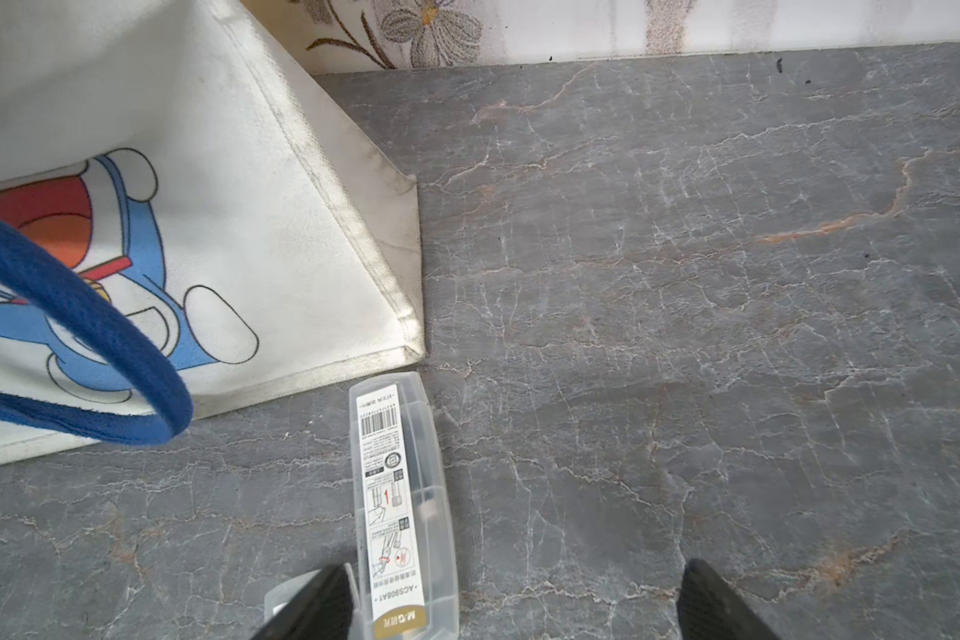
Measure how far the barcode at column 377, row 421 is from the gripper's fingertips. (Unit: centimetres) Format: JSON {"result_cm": 14.9}
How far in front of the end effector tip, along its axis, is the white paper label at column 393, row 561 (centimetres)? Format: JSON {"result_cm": 7.1}
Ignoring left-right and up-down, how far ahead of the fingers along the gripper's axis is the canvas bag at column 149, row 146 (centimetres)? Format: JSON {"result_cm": 11.4}
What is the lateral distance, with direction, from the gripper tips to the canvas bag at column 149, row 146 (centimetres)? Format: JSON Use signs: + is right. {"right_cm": -14.1}
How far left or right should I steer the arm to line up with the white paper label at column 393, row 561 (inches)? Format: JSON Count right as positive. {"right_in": -2.1}
